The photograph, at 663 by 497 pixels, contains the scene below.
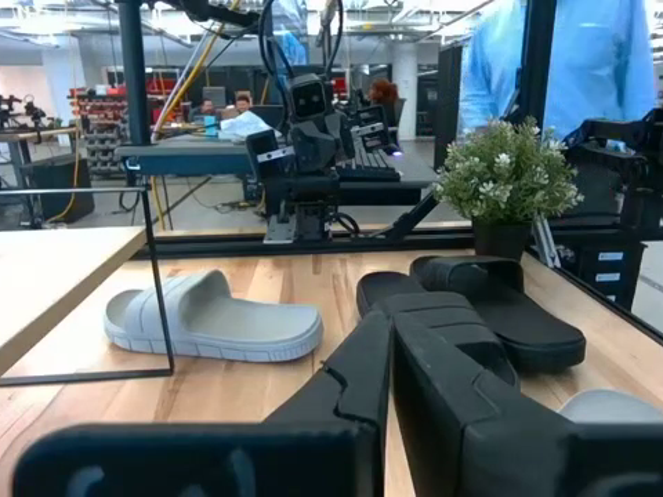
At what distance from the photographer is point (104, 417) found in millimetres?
377

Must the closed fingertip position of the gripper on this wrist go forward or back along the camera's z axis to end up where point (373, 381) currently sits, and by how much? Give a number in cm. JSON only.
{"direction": "back", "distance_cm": 4.0}

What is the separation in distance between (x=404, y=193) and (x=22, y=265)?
904 mm

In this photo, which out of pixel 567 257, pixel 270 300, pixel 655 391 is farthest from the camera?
pixel 567 257

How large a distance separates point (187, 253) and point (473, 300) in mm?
491

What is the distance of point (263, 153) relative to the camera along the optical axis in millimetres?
693

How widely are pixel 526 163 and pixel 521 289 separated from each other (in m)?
0.184

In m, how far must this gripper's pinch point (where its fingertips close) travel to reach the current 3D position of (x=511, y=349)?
0.354

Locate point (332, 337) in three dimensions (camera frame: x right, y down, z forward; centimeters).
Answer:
(0.1, 10.1, 51.0)

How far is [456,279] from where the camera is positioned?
54.7 cm

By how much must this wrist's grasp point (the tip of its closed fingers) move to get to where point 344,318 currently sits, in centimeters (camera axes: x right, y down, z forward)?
(0.2, 6.6, 44.1)

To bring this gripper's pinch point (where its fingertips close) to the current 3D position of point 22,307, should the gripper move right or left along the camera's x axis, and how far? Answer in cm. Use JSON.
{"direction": "left", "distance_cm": 17.6}

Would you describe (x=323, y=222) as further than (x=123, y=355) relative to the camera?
Yes

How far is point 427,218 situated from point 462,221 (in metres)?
0.066

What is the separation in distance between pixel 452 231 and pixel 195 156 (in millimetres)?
685

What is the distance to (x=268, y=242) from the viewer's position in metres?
0.779

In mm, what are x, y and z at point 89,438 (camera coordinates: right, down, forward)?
(-19, 15, 35)

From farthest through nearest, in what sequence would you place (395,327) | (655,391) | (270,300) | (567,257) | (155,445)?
(567,257) → (270,300) → (655,391) → (395,327) → (155,445)

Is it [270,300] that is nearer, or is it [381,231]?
[270,300]

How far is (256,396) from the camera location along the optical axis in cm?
39.5

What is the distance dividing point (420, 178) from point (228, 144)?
1.678ft

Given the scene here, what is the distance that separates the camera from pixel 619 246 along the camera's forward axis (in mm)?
775

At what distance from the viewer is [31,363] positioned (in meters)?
0.457

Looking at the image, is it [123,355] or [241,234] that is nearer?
[123,355]

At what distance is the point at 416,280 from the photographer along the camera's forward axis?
0.587 meters

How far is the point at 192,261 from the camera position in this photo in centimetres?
74.8

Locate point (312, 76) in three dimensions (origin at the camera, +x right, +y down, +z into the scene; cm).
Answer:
(-2.2, -20.4, 53.3)
